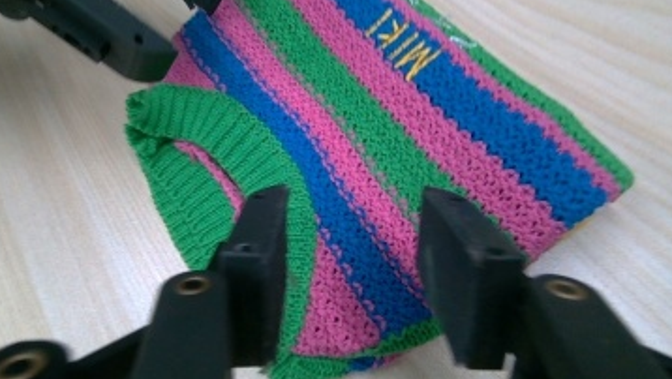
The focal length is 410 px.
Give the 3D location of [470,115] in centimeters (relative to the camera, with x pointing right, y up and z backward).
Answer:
(4.2, 2.4, -13.2)

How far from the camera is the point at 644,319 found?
4.93 inches

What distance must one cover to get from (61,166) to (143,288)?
0.08m

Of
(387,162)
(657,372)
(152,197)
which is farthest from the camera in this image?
(152,197)

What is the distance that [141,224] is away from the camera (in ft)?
0.54

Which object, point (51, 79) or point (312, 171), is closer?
point (312, 171)

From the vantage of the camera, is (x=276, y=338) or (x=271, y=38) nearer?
(x=276, y=338)

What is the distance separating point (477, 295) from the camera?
72mm

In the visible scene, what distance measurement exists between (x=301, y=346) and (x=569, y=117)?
10.7 cm

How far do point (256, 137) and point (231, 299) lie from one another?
9.2 centimetres

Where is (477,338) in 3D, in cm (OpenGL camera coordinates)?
(2.5, -2.7, -7.5)

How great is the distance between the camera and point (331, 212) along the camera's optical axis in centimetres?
13.5

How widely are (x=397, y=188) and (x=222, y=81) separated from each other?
0.08 m

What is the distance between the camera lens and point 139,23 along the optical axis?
129mm

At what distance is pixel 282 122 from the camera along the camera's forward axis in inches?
6.09

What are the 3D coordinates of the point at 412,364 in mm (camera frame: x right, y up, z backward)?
(24, -55, -129)

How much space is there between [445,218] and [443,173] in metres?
0.05

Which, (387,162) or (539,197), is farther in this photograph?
(387,162)

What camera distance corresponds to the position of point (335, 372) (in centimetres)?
12.5

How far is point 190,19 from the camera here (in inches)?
6.94

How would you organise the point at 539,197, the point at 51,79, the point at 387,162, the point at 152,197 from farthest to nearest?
the point at 51,79 → the point at 152,197 → the point at 387,162 → the point at 539,197

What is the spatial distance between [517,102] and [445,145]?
2.5cm

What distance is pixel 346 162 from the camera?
14.2 centimetres
